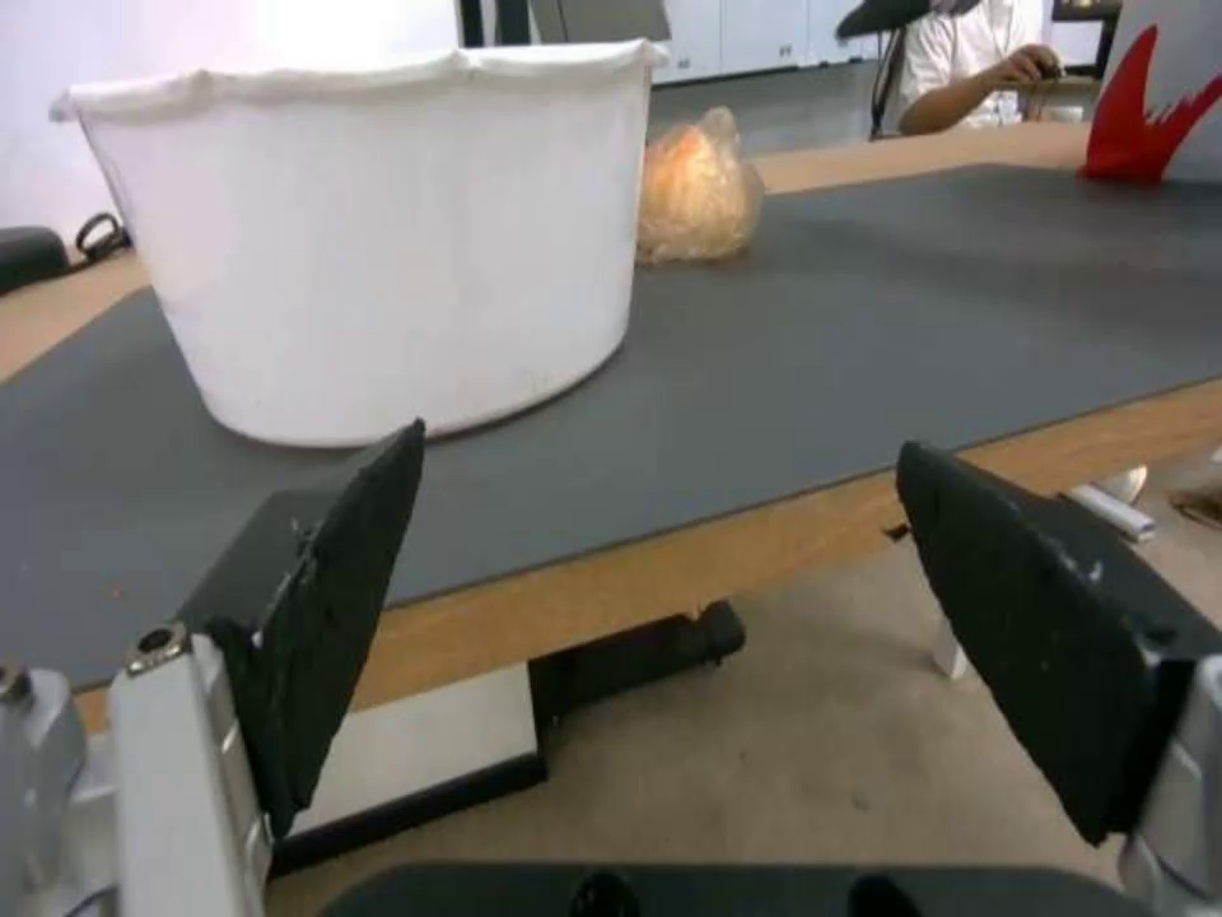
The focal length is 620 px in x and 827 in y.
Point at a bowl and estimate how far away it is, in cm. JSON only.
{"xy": [381, 242], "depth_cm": 21.1}
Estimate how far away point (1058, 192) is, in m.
0.533
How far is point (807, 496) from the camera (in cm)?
22.3
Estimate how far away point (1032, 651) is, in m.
0.089
